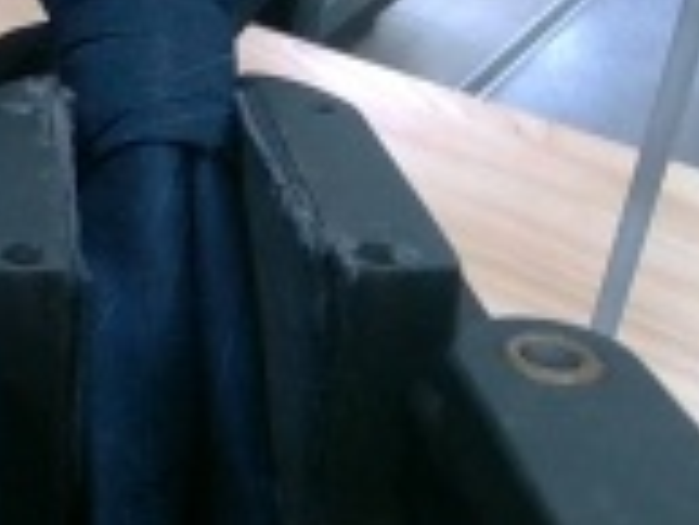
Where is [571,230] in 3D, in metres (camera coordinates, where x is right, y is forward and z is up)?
(0.081, 0.482, 0.014)

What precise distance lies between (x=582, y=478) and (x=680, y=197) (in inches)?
18.31

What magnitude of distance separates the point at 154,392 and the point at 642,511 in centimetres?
3.5

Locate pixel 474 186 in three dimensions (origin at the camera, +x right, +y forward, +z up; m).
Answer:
(0.047, 0.498, 0.031)

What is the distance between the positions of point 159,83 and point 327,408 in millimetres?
32

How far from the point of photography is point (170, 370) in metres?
0.085

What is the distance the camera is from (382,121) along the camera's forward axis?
1.739 feet

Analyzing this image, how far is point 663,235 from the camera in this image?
490 millimetres

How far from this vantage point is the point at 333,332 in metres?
0.075

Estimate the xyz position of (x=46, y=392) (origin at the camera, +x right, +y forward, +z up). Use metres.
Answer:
(-0.019, 0.072, -0.008)

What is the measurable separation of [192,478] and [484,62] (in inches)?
80.16

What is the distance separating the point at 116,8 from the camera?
0.095 metres

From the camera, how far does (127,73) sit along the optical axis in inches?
3.70

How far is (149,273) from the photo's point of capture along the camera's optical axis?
0.088 meters

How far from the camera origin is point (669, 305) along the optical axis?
17.86 inches

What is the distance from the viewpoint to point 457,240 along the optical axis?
46.5cm

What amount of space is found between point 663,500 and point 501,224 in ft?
1.373
